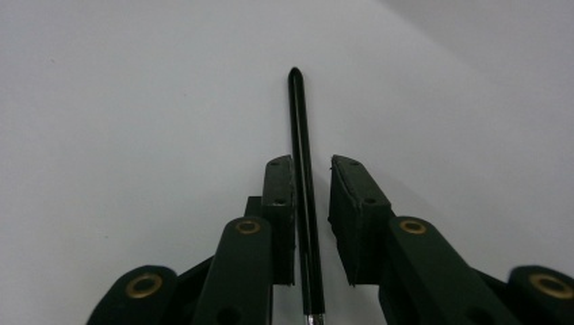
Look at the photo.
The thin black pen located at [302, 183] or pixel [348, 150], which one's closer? The thin black pen located at [302, 183]
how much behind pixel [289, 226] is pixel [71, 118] 60 millimeters
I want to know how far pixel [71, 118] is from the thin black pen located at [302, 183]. 112 millimeters
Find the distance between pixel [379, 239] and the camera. 72 millimeters
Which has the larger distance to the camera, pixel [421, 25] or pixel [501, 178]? Pixel [421, 25]
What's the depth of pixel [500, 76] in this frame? 141 millimeters
